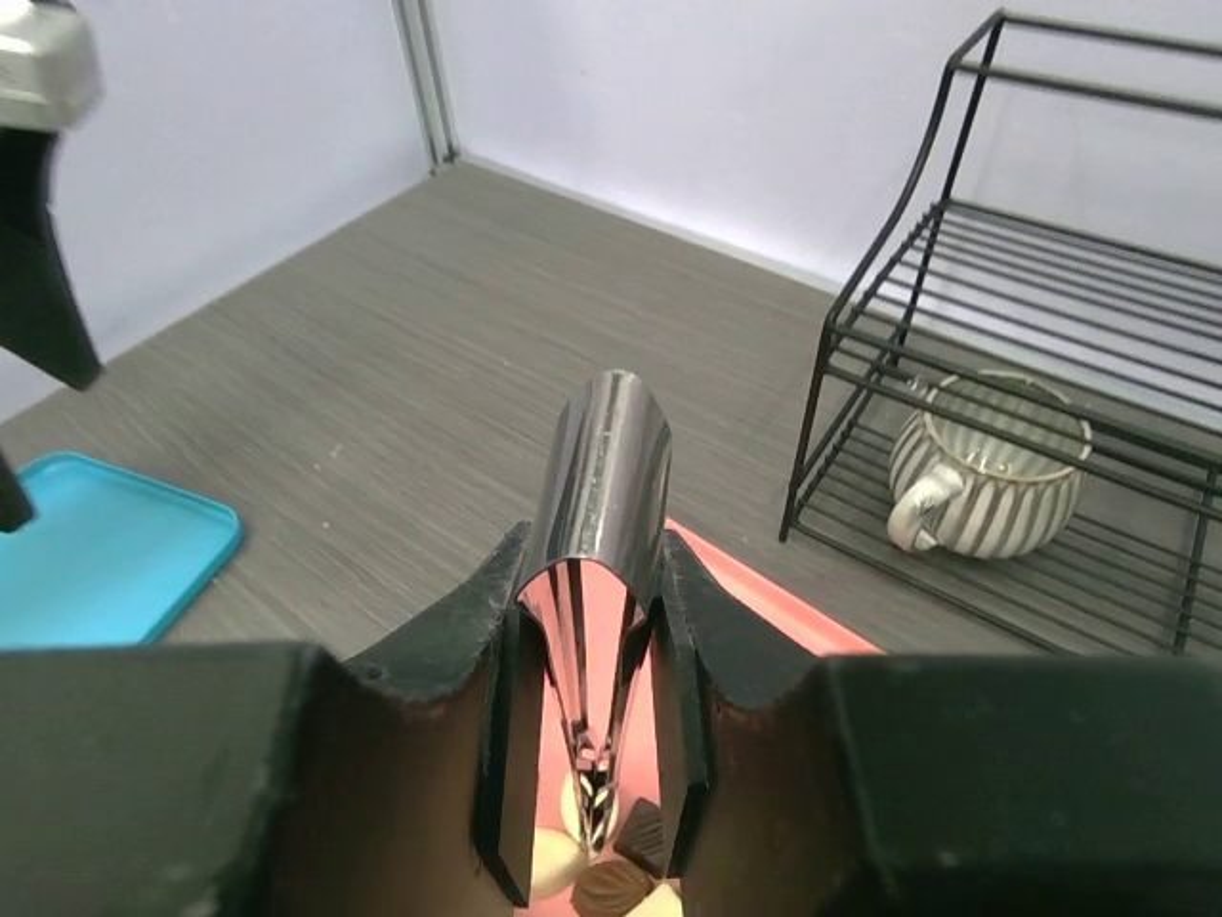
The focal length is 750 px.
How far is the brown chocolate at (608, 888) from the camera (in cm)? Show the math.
Actual size ≈ 3.5 cm
Edge pixels: (573, 888), (653, 888)
Size in the image = 653 − 573 = 80 px
Distance = focal length × actual size ÷ size in the image = 750 × 3.5 ÷ 80 = 32.8 cm
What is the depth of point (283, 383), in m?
0.58
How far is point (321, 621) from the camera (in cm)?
43.8
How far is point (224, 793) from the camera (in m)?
0.03
